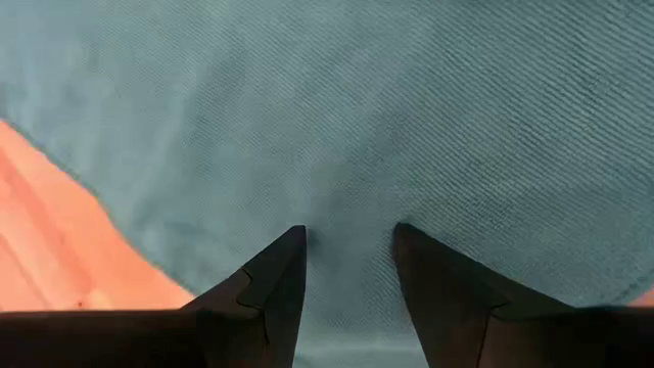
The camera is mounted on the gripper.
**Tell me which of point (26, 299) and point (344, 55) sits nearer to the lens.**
point (344, 55)

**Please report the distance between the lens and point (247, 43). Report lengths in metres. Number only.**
0.111

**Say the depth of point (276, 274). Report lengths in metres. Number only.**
0.069

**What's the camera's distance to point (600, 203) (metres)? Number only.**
0.087

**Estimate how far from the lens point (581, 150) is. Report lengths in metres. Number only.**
0.086

